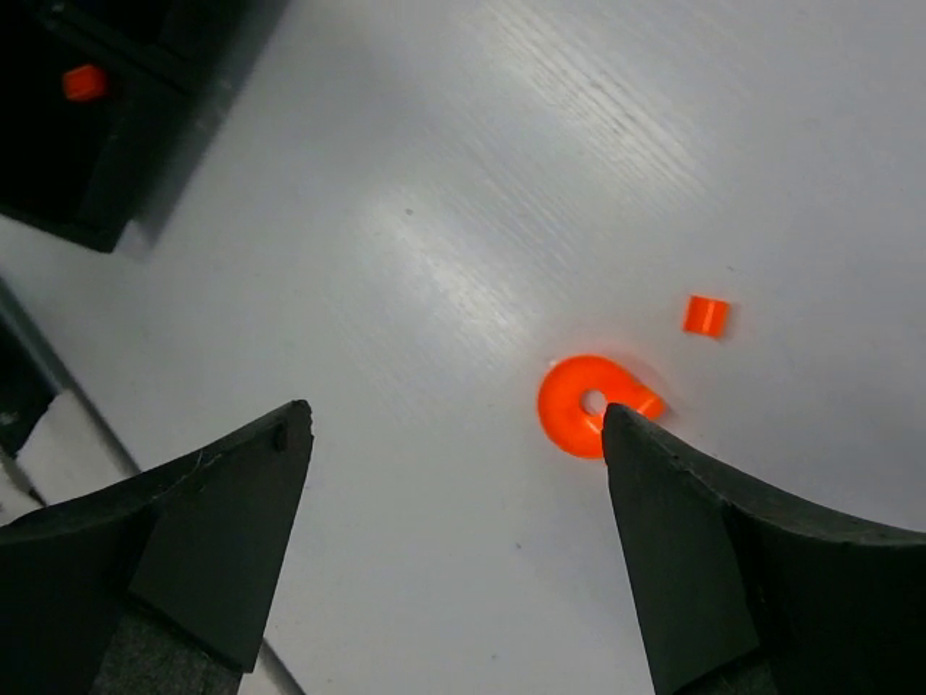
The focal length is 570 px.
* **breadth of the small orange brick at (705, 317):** 0.7 inches.
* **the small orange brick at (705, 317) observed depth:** 9.6 inches.
